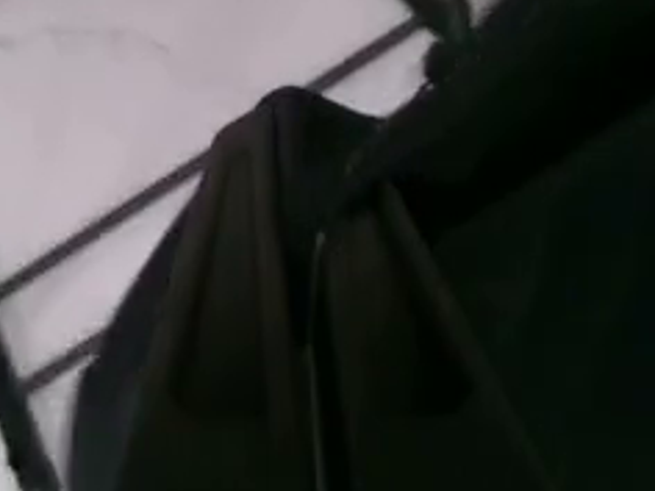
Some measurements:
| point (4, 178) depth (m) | 1.25 |
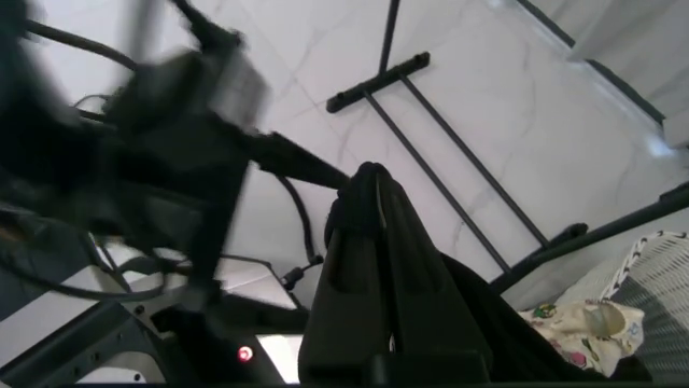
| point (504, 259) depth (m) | 0.97 |
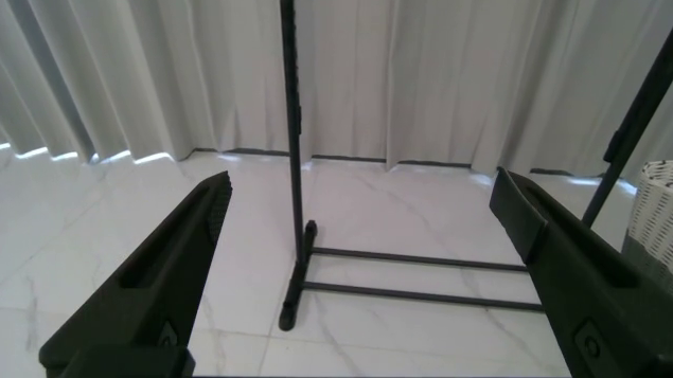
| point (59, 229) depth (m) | 1.16 |
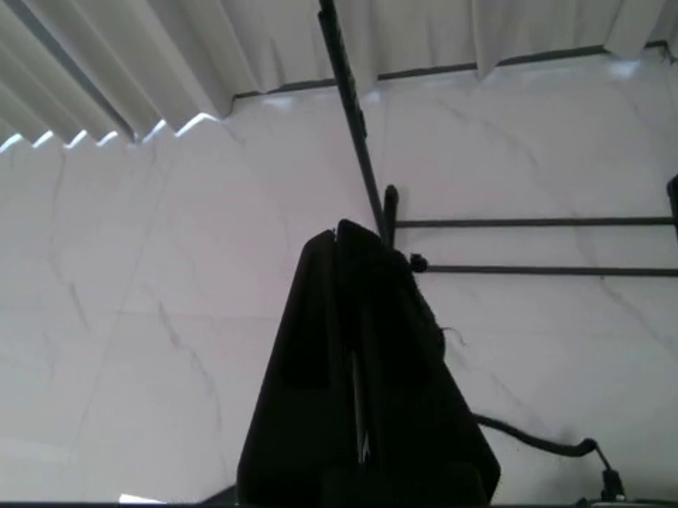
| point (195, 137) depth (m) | 1.73 |
